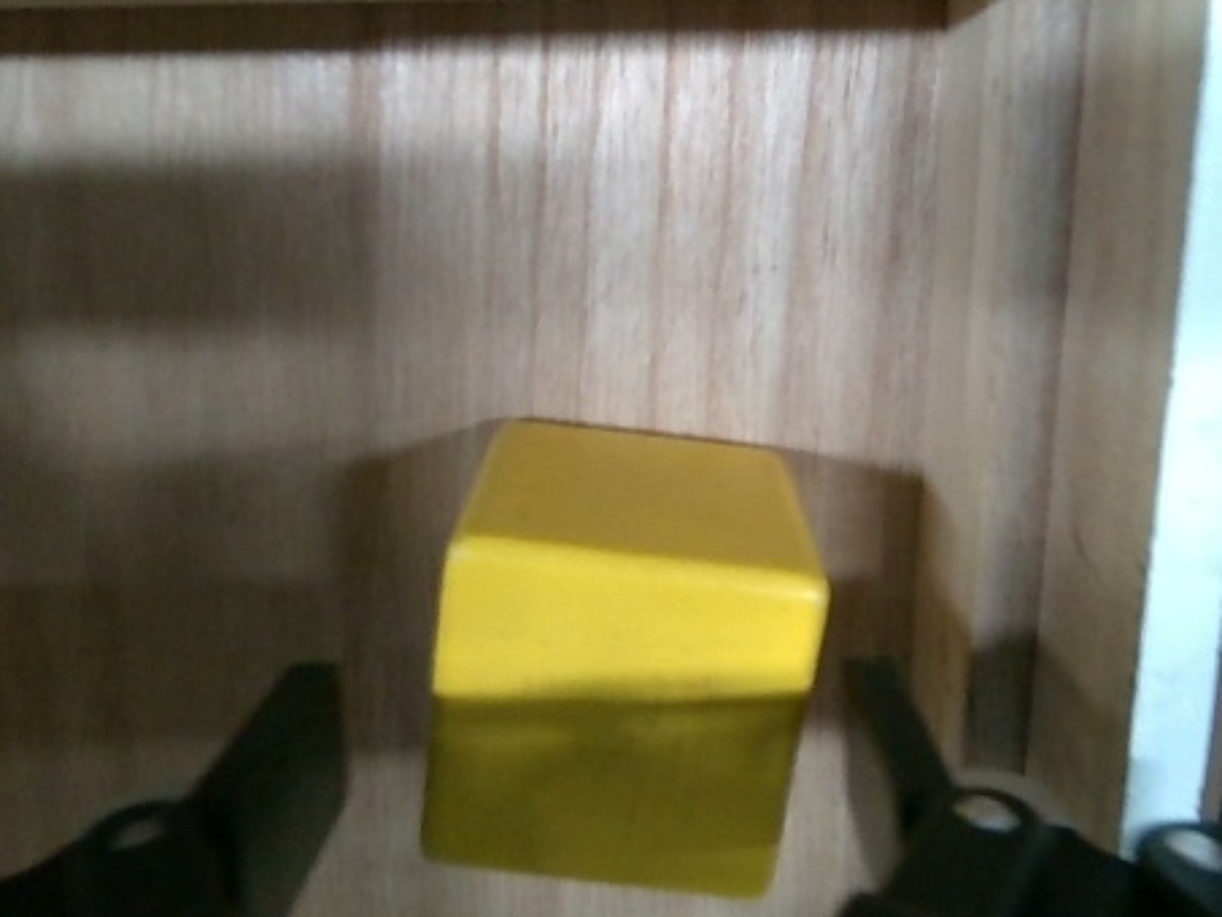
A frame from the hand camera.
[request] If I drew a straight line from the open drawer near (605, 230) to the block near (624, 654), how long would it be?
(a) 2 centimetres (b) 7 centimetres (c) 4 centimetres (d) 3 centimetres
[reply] b
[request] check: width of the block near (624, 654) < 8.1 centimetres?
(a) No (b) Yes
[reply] b
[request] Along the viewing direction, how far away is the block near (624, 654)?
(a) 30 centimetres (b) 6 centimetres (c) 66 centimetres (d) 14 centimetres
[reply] d
